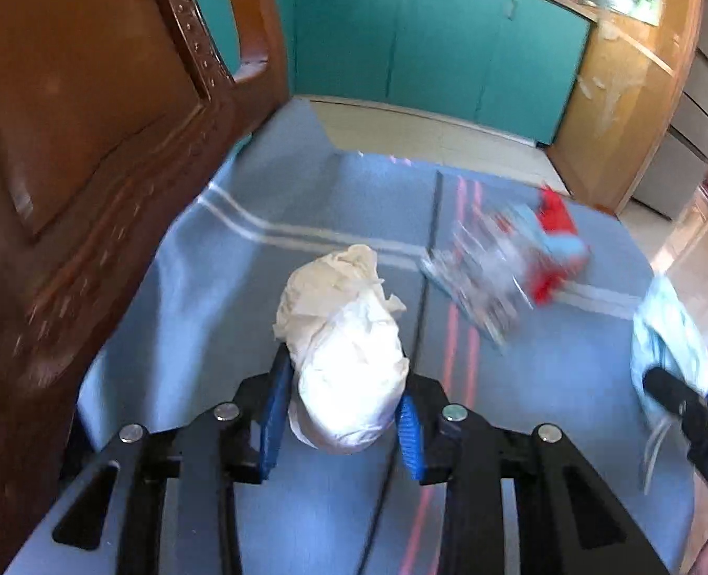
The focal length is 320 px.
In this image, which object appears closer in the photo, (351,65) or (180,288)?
(180,288)

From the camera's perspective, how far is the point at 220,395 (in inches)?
6.04

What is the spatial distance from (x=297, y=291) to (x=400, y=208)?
0.546ft

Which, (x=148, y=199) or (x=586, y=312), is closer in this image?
(x=148, y=199)

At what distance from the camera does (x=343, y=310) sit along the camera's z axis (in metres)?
0.097

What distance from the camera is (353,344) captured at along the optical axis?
0.301ft

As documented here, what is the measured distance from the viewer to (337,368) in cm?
8.9

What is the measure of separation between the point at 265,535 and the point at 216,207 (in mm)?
212

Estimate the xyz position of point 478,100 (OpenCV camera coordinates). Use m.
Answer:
(0.579, -0.838, 1.206)

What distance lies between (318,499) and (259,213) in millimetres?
199

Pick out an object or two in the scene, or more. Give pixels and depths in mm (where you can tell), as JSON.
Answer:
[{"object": "blue cloth", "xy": [184, 313], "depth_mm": 180}, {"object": "mask", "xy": [667, 344]}, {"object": "carved wooden chair", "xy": [64, 145]}, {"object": "crumpled white tissue", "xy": [347, 349], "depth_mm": 91}]

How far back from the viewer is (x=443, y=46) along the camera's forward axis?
40.56 inches

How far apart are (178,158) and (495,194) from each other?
0.255 m

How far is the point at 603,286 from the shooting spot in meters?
0.213

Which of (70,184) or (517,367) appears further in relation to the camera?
(517,367)

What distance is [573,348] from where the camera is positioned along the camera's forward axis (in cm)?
18.1

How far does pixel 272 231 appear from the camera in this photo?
0.227 m

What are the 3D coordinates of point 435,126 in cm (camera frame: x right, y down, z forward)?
(37.7, -72.4, 129.3)
